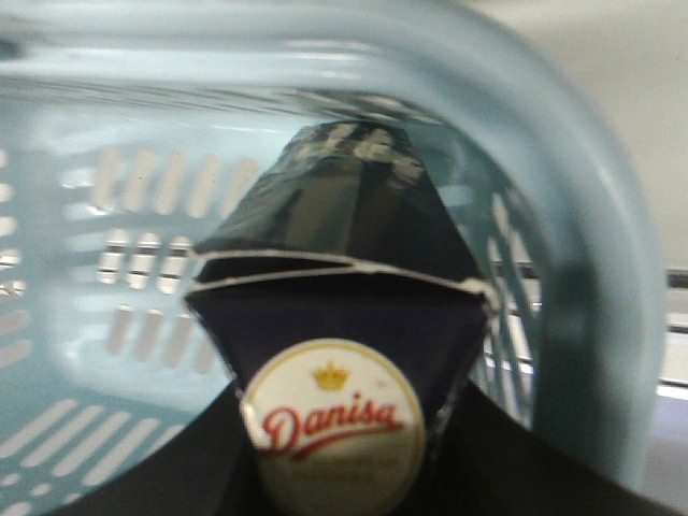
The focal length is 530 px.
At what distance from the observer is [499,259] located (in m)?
0.19

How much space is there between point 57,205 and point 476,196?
0.21 metres

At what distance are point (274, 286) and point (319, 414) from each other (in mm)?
19

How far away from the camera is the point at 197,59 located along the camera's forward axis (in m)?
0.09

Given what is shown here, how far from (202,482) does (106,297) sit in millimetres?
240

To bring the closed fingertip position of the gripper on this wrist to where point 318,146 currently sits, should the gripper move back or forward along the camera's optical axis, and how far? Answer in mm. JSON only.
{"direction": "forward", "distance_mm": 34}

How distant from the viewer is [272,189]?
0.384 ft

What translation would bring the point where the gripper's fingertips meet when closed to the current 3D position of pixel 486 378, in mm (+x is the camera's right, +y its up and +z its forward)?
(57, -25, 94)

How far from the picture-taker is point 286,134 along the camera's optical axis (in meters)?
0.23

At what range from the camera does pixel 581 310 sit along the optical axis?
87 millimetres

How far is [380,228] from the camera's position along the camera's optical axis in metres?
0.09

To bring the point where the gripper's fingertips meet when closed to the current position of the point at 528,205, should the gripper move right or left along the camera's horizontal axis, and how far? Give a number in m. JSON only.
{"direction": "right", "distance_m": 0.031}

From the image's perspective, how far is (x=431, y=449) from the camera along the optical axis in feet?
0.25

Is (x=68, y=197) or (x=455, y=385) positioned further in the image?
(x=68, y=197)

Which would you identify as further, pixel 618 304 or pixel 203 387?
pixel 203 387

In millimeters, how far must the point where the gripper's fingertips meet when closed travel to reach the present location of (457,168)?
135

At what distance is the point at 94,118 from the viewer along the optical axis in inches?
10.02

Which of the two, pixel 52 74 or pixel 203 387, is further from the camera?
pixel 203 387

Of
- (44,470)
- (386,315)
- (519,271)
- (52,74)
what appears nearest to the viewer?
(386,315)

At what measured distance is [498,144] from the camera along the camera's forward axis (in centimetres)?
8.8

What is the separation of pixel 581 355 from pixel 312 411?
4.6cm

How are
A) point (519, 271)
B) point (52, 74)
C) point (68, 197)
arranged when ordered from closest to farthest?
point (52, 74) < point (519, 271) < point (68, 197)

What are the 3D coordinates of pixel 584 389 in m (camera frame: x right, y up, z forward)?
(0.040, -0.024, 0.089)

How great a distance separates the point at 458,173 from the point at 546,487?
0.583ft

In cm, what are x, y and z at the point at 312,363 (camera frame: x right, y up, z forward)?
(-0.4, -1.6, 7.2)

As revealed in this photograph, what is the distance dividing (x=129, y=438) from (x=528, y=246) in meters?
0.23

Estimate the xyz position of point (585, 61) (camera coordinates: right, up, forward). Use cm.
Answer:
(10.6, 8.0, 23.5)
